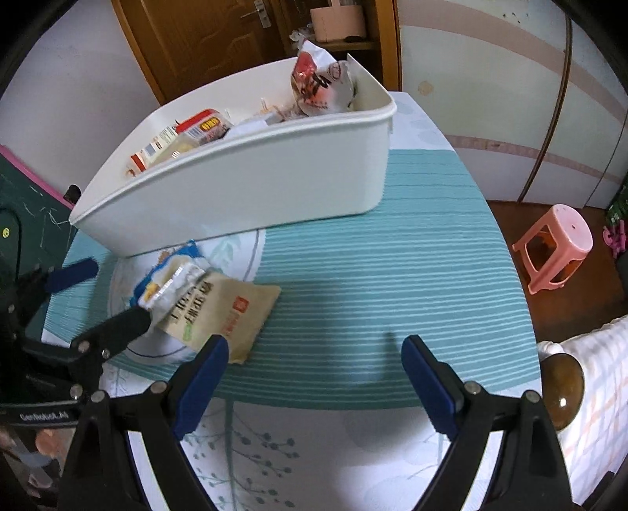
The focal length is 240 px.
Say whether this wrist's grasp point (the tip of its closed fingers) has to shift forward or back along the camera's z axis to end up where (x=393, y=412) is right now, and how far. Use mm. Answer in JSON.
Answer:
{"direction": "back", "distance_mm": 19}

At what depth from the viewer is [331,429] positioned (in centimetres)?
11.1

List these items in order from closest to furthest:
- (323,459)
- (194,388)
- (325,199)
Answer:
(194,388)
(323,459)
(325,199)

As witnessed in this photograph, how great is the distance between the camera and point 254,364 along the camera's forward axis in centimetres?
13.7

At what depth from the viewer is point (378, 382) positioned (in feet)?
0.40

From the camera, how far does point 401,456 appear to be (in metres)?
0.10

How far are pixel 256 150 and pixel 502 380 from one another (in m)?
0.20

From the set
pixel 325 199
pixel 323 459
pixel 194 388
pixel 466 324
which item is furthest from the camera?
pixel 325 199

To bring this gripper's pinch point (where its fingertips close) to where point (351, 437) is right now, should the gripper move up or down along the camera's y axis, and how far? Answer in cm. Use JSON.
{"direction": "down", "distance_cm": 5.5}

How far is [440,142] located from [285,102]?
21.8 centimetres

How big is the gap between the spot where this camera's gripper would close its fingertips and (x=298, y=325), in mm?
20

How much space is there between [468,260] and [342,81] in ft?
0.63

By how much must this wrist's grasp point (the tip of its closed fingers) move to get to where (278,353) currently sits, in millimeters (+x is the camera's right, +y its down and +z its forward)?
(-24, 15, 9)

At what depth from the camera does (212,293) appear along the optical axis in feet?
0.50

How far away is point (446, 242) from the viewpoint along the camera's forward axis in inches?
6.14

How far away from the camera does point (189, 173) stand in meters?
0.13

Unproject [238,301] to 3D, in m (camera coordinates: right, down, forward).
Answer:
(-0.049, 0.020, 0.147)

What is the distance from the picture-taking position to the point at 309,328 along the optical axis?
0.471 ft

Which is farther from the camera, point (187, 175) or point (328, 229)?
point (328, 229)

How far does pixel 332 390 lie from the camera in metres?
0.12

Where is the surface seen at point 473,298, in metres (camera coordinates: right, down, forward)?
(0.105, 0.019, 0.132)

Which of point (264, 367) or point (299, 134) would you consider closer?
point (299, 134)

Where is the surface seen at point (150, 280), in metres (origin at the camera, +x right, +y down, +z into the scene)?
(-0.116, 0.008, 0.141)

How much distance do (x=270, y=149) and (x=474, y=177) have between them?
1087 mm

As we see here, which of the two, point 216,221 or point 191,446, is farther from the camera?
point 216,221

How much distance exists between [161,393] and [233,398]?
0.07m

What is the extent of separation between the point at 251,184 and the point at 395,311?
120mm
